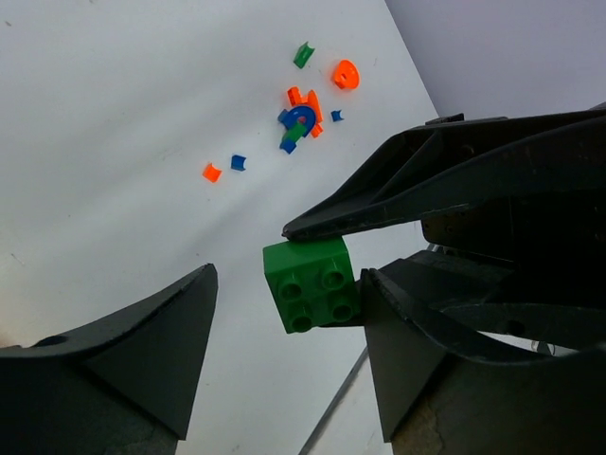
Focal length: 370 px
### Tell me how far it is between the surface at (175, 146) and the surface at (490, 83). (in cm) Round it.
around 63 cm

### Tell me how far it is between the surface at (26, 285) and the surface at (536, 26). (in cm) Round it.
around 81 cm

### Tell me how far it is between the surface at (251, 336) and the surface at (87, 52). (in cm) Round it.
around 35 cm

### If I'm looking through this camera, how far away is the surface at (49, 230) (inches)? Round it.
around 13 in

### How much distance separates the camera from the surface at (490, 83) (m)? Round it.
around 0.72 m

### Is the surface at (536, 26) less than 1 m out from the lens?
yes

